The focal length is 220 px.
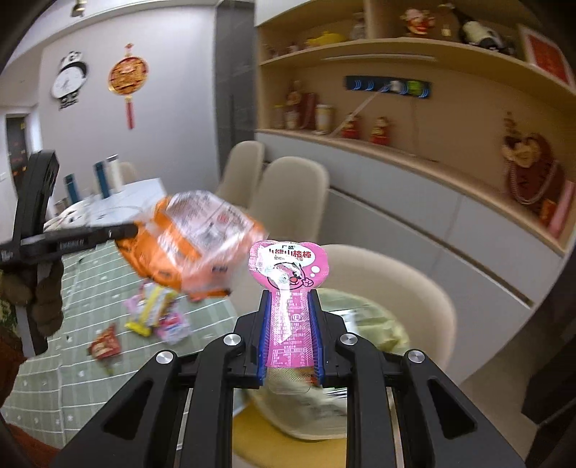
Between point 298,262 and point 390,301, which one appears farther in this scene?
point 390,301

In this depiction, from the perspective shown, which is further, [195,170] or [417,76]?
[195,170]

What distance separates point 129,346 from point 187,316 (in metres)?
0.14

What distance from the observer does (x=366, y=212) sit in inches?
33.70

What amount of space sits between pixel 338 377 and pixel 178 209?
0.752ft

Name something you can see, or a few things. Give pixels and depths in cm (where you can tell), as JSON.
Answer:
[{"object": "pink snack wrapper", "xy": [288, 277], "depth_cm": 13.0}, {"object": "red packet", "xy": [104, 346]}, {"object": "yellow-green trash bag", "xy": [382, 324], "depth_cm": 32.8}]

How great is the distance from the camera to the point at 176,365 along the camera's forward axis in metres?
0.06

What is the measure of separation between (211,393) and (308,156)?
109.0 cm

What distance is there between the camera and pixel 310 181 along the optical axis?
863 mm

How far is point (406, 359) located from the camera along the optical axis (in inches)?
2.53

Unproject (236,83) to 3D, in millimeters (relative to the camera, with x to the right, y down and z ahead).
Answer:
(-395, -1203, 1334)

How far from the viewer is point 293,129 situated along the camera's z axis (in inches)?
49.65

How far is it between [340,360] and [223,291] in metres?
0.14

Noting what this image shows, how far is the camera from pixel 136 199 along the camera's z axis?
880mm

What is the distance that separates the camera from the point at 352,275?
377 mm

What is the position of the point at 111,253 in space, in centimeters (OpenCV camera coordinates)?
(-55.0, 3.4, 52.8)

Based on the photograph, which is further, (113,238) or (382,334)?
(382,334)

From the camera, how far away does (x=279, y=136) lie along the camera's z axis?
1.16 m
